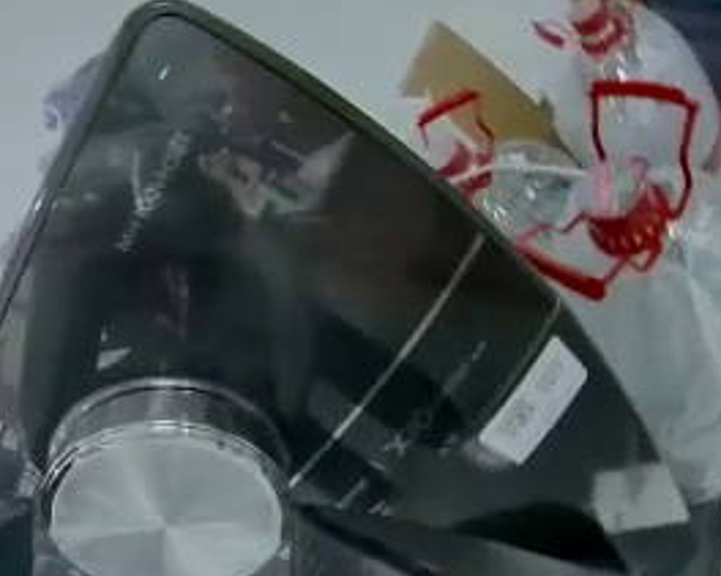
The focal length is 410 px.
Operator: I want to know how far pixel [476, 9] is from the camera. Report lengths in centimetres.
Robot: roughly 87.0 cm
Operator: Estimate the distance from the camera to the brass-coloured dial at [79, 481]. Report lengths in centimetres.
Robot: no brass-coloured dial visible
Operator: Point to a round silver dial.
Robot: [159, 514]
